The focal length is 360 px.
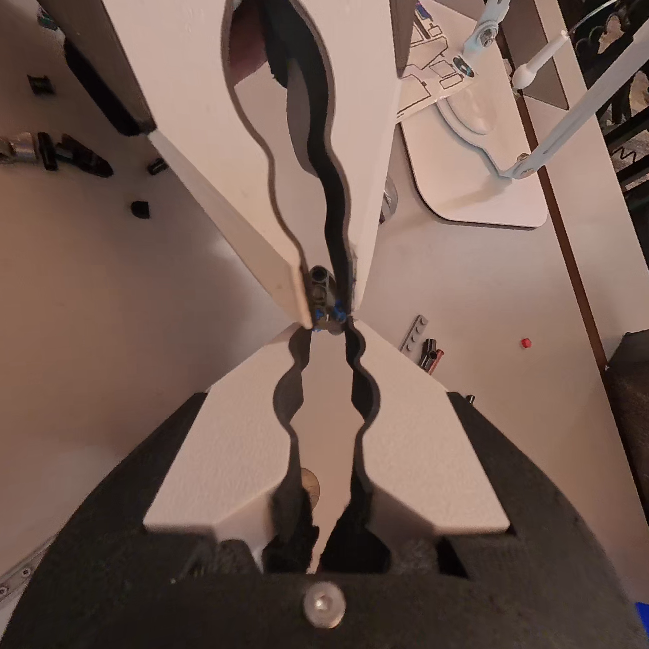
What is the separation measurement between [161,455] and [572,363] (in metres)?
0.358

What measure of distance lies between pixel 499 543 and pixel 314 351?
158 millimetres

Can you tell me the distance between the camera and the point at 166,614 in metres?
0.045

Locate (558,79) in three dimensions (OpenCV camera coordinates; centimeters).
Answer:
(28.7, -29.5, 46.7)

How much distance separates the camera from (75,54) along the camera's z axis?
108mm

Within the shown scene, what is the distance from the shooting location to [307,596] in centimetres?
4.7

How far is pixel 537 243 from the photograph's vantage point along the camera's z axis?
348mm

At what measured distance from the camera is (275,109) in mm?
250

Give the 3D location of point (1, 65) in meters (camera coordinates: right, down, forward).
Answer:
(-0.151, -0.119, 0.181)

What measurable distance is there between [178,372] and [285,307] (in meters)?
0.087

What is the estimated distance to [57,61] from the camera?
0.635ft

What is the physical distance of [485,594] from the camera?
4.7 centimetres

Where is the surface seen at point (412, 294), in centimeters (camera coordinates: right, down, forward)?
(6.3, -1.9, 25.7)

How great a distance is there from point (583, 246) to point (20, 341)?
47.4 centimetres

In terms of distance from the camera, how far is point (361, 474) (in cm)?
7.1

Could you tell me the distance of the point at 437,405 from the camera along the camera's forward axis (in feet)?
0.290

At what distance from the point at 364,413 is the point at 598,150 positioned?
0.545m
